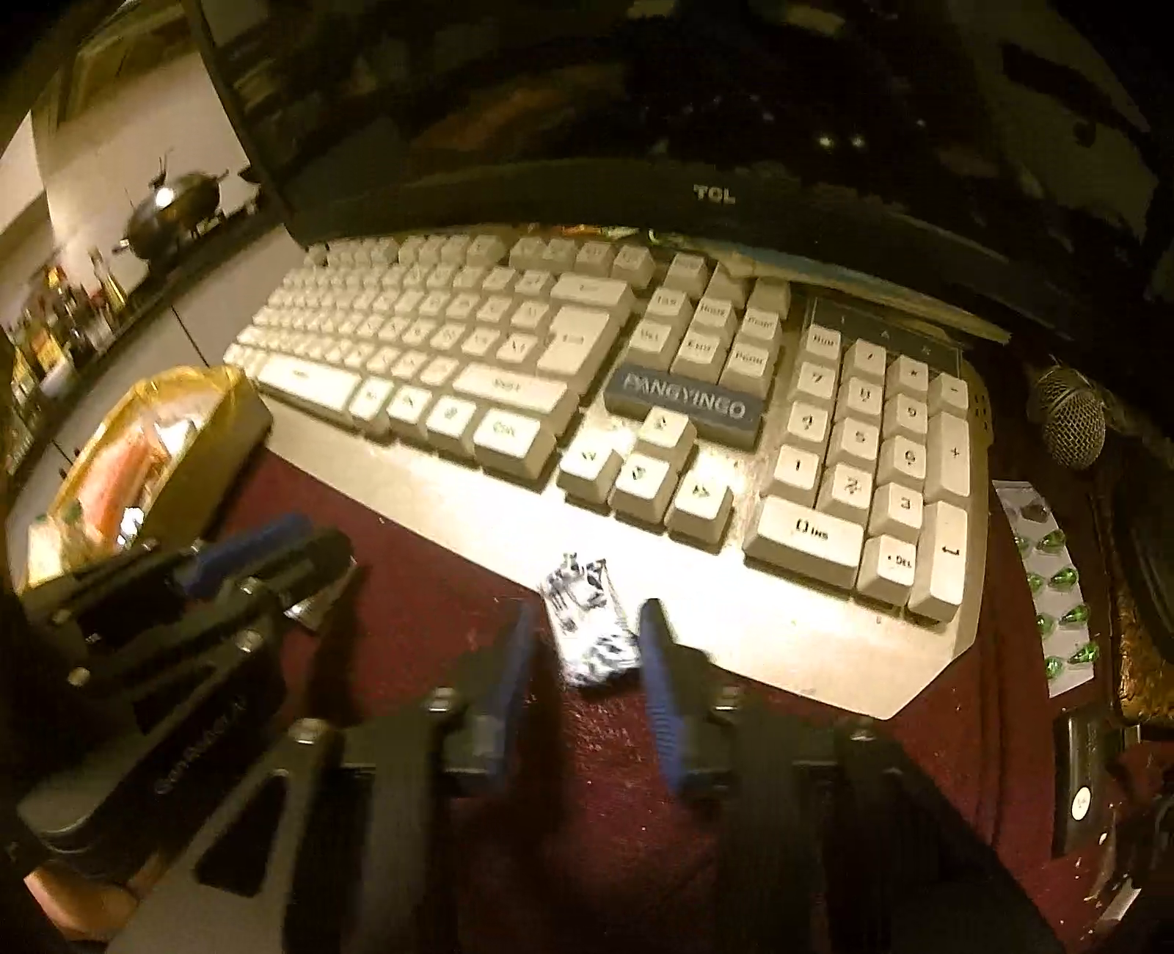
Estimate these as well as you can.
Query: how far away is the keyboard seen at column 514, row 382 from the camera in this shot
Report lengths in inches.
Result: ~6.5in
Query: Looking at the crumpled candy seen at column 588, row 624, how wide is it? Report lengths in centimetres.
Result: ~1.9cm
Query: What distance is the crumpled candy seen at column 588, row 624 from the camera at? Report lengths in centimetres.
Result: ~11.3cm
